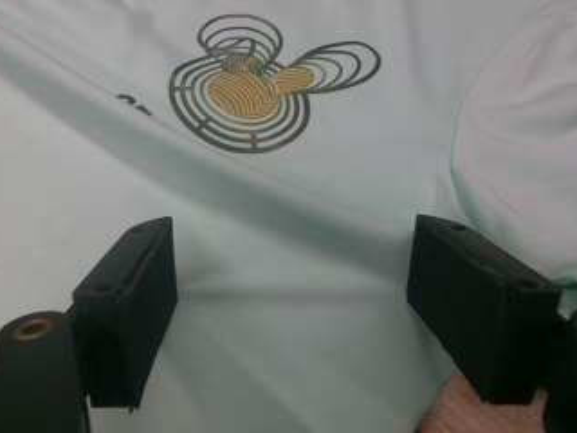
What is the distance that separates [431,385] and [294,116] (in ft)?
0.30

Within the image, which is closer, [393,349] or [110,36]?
[393,349]

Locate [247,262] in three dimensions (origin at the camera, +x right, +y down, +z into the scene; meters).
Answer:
(-0.010, 0.011, 0.096)

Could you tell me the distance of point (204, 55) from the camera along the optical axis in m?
0.15

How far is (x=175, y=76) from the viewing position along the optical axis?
14.9 centimetres

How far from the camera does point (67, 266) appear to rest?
3.66 inches

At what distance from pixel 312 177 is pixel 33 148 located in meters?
0.09

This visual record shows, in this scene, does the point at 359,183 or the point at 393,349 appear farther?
the point at 359,183

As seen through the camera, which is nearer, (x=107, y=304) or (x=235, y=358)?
(x=107, y=304)

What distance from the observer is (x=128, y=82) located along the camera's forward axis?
0.480 ft

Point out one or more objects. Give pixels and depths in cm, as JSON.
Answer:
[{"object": "fabric", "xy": [289, 289], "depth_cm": 9.4}]

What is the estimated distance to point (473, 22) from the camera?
0.578 feet

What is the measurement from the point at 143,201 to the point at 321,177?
0.05 m

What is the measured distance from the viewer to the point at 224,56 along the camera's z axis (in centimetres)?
15.5

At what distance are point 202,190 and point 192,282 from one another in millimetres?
27

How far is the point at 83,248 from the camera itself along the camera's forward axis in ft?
0.31

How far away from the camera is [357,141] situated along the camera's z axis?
0.13 m

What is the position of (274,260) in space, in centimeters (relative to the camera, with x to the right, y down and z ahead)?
(-0.4, 1.1, 9.7)
